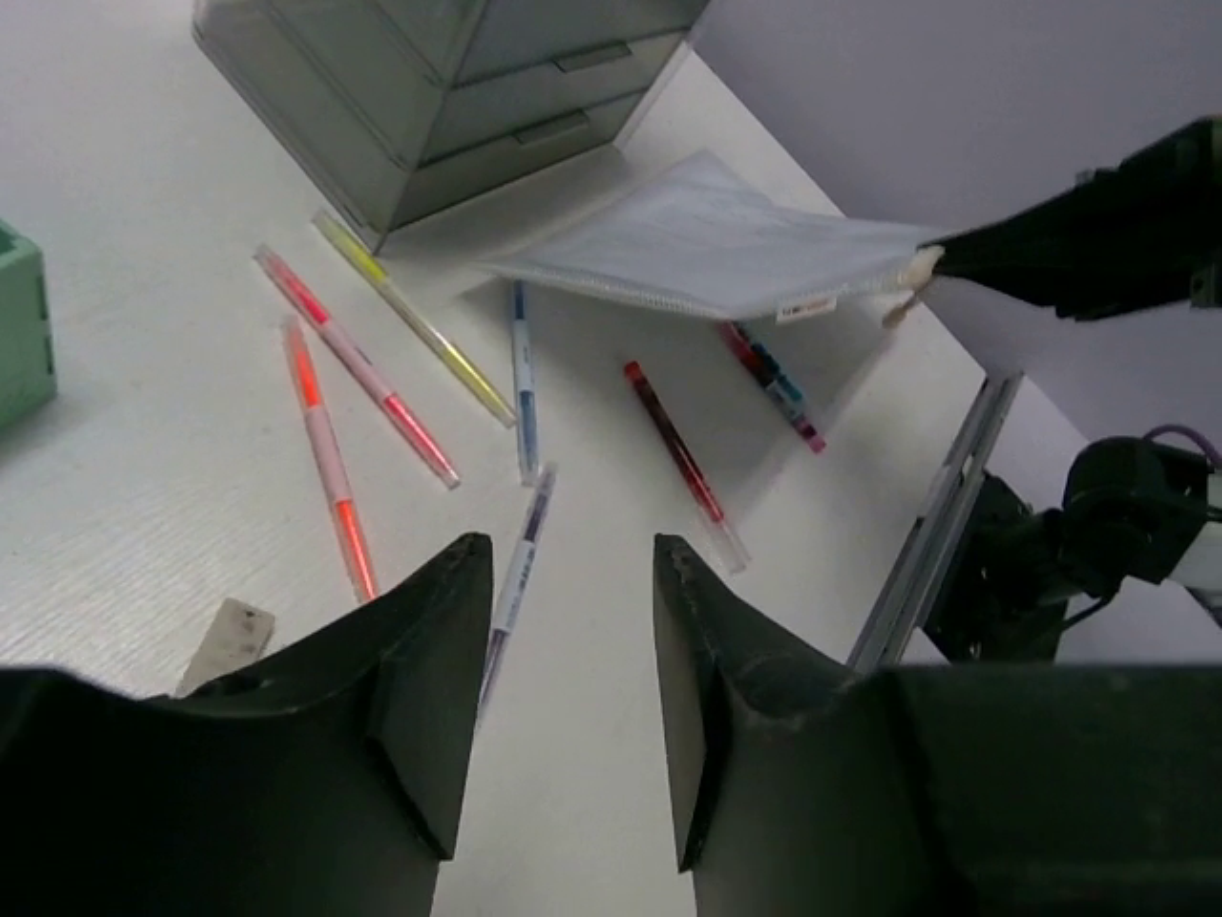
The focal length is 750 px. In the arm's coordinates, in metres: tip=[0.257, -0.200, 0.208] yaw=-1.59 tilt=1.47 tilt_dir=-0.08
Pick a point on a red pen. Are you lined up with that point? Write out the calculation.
Red pen: pixel (728, 543)
Where the gripper would land if lowered straight down: (334, 743)
Error right in the picture ≈ 0.205 m
Error up in the picture ≈ 0.139 m
Picture right, in the arm's axes = (cos(yaw), sin(yaw)) = (cos(-1.59), sin(-1.59)) = (-0.019, -1.000)
Picture up, in the arm's axes = (-sin(yaw), cos(yaw)) = (1.000, -0.019)
Move = error right * picture right + error up * picture up = 0.205 * (-0.019, -1.000) + 0.139 * (1.000, -0.019) = (0.135, -0.208) m
New position = tip + move = (0.257, -0.200) + (0.135, -0.208) = (0.392, -0.408) m
Length of the move = sqrt(0.135^2 + (-0.208)^2) = 0.248 m
Lined up (within 0.02 m)? 0.248 >= 0.02, so no
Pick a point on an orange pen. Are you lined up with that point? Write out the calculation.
Orange pen: pixel (354, 549)
Where the gripper would land if lowered straight down: (334, 743)
Error right in the picture ≈ -0.009 m (measured in the arm's xy plane; from this camera angle, the point appears right of the landing spot)
Error up in the picture ≈ 0.080 m
Picture right, in the arm's axes = (cos(yaw), sin(yaw)) = (cos(-1.59), sin(-1.59)) = (-0.019, -1.000)
Picture up, in the arm's axes = (-sin(yaw), cos(yaw)) = (1.000, -0.019)
Move = error right * picture right + error up * picture up = -0.009 * (-0.019, -1.000) + 0.080 * (1.000, -0.019) = (0.080, 0.007) m
New position = tip + move = (0.257, -0.200) + (0.080, 0.007) = (0.337, -0.193) m
Length of the move = sqrt(0.080^2 + 0.007^2) = 0.080 m
Lined up (within 0.02 m)? 0.080 >= 0.02, so no
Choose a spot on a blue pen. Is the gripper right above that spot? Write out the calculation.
Blue pen: pixel (524, 373)
Where the gripper would land if lowered straight down: (334, 743)
Error right in the picture ≈ 0.063 m
Error up in the picture ≈ 0.205 m
Picture right, in the arm's axes = (cos(yaw), sin(yaw)) = (cos(-1.59), sin(-1.59)) = (-0.019, -1.000)
Picture up, in the arm's axes = (-sin(yaw), cos(yaw)) = (1.000, -0.019)
Move = error right * picture right + error up * picture up = 0.063 * (-0.019, -1.000) + 0.205 * (1.000, -0.019) = (0.204, -0.067) m
New position = tip + move = (0.257, -0.200) + (0.204, -0.067) = (0.461, -0.267) m
Length of the move = sqrt(0.204^2 + (-0.067)^2) = 0.215 m
Lined up (within 0.02 m)? 0.215 >= 0.02, so no
